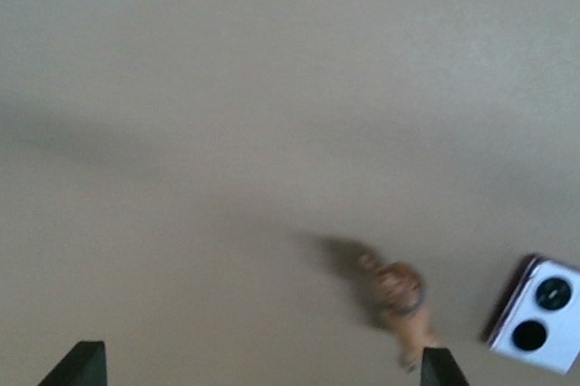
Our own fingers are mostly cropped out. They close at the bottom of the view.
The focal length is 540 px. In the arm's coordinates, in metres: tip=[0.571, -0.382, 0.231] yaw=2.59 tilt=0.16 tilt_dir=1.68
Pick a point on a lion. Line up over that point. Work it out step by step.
Lion: at (398, 302)
Going straight down, the gripper lands at: (251, 197)
Offset right in the image ≈ 0.091 m
Offset up in the image ≈ -0.060 m
Image right, in the arm's axes = (cos(yaw), sin(yaw)) = (cos(2.59), sin(2.59)) = (-0.852, 0.524)
Image up, in the arm's axes = (-sin(yaw), cos(yaw)) = (-0.524, -0.852)
Move = offset right * image right + offset up * image up = 0.091 * (-0.852, 0.524) + (-0.060) * (-0.524, -0.852) = (-0.046, 0.099) m
Target = tip + move = (0.571, -0.382) + (-0.046, 0.099) = (0.525, -0.283) m
Distance to move = sqrt((-0.046)^2 + 0.099^2) = 0.109 m
Already lined up (within 0.02 m)? 0.109 >= 0.02, so no
